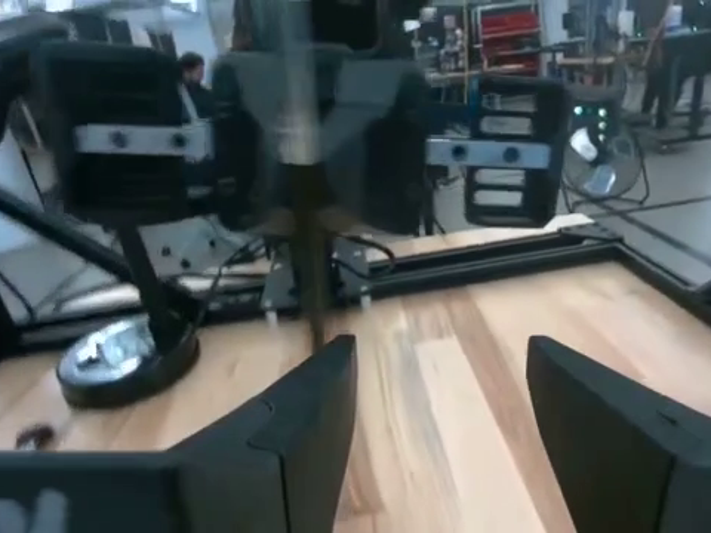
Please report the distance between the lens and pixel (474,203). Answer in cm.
18.8

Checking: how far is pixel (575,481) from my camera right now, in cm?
8.1

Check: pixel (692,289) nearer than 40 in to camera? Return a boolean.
True

